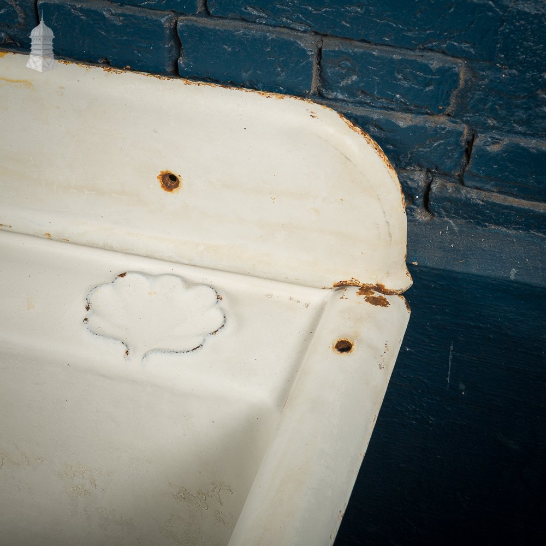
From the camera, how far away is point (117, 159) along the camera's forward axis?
692 millimetres

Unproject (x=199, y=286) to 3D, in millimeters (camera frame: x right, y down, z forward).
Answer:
(-90, 16, 676)

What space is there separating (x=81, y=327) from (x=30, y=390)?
0.09m

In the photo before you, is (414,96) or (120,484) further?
(414,96)

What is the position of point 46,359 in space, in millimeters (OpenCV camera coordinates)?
(-249, 95, 605)

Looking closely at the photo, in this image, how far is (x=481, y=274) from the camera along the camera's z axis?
0.79 meters

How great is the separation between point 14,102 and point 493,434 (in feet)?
2.85

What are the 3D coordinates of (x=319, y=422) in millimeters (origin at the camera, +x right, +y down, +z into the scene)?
(43, 139, 510)

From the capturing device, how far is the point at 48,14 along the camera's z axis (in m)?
0.74

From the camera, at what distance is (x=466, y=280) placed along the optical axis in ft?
2.63

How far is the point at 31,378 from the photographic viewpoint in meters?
0.61

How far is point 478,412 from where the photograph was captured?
899 mm

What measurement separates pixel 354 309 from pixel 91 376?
31 cm

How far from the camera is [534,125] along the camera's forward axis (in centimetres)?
72

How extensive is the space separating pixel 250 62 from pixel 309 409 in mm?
465

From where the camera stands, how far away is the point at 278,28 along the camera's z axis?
0.71 m

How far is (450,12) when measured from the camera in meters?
0.66

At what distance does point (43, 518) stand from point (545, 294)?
718 mm

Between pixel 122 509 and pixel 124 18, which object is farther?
pixel 124 18

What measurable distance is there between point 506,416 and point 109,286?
2.16 feet
